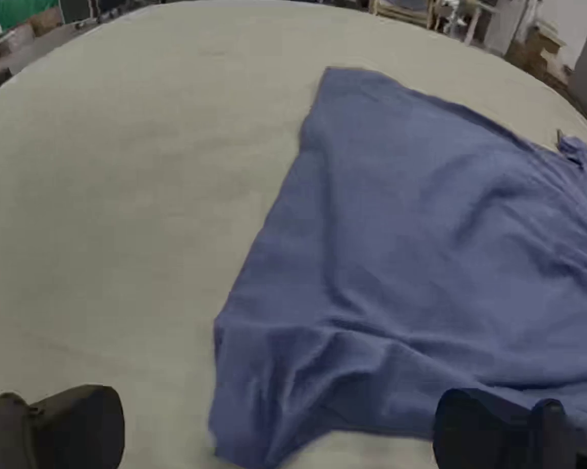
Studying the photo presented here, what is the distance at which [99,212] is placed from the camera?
190 millimetres

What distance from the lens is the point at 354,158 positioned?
24.3 cm

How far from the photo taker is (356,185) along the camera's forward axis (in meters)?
0.221

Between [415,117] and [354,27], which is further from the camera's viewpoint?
[354,27]

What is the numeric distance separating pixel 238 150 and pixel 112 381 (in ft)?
0.653

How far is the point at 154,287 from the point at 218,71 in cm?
34.5

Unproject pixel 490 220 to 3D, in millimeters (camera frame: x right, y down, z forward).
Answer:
(171, -14, 214)

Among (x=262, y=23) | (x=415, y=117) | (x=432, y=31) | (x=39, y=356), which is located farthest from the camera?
(x=432, y=31)

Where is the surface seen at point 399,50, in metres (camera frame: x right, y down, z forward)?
(0.232, -0.405, 0.528)

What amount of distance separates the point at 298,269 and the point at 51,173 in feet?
0.863

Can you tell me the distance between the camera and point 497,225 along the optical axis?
21.1 centimetres

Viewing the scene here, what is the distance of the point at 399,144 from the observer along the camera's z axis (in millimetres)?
265

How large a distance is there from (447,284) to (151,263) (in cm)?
19.3

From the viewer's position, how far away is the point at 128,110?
29.4cm

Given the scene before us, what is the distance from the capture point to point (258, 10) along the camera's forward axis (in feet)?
2.540

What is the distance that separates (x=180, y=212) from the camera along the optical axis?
0.193 metres

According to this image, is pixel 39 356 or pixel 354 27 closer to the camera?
pixel 39 356

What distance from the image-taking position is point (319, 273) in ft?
0.568

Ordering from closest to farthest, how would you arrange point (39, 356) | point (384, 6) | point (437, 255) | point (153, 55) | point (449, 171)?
1. point (39, 356)
2. point (437, 255)
3. point (449, 171)
4. point (153, 55)
5. point (384, 6)

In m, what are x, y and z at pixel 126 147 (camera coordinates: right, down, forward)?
(-0.161, -0.086, 0.243)

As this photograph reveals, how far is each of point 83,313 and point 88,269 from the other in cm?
3.2

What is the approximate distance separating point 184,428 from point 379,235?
0.167 metres
